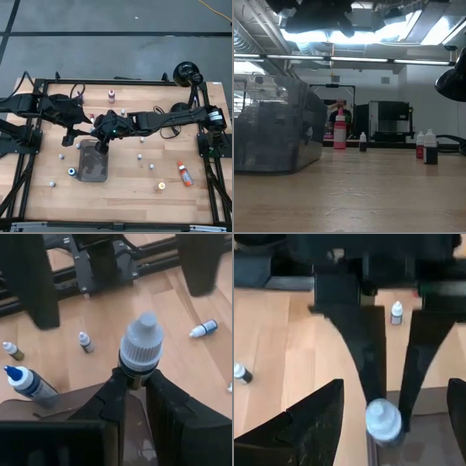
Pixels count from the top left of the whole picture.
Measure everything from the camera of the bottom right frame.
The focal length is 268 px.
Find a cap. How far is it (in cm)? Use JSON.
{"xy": [382, 420], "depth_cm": 12.5}
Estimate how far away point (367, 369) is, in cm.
14.7
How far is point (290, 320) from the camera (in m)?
0.46
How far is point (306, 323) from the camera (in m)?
0.46
